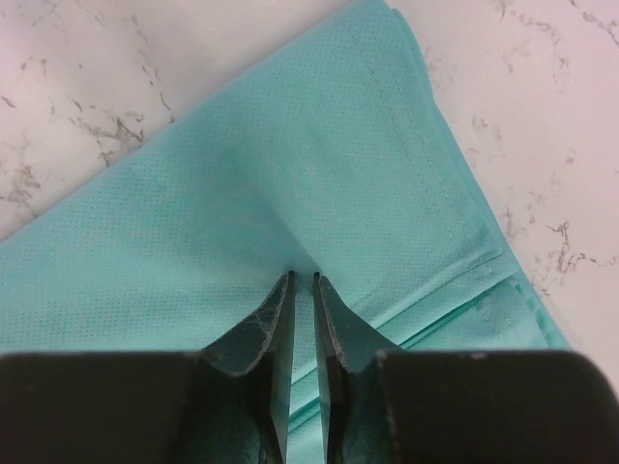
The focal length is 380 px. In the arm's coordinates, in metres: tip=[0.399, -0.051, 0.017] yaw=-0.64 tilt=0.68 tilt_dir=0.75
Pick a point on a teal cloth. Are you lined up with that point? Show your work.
Teal cloth: at (321, 163)
Where the gripper would land, going straight down: (301, 282)
Gap right in the image ≈ 0.008 m
Gap up in the image ≈ 0.047 m
Image right, in the arm's axes = (cos(yaw), sin(yaw)) = (cos(-0.64), sin(-0.64)) = (0.802, -0.597)
Image up, in the arm's axes = (-sin(yaw), cos(yaw)) = (0.597, 0.802)
Move = gap right × image right + gap up × image up = 0.008 × (0.802, -0.597) + 0.047 × (0.597, 0.802) = (0.034, 0.033) m
Goal = tip + move = (0.399, -0.051) + (0.034, 0.033) = (0.433, -0.018) m
Length of the move = √(0.034² + 0.033²) = 0.047 m
Lined up (within 0.02 m)? 0.047 ≥ 0.02, so no
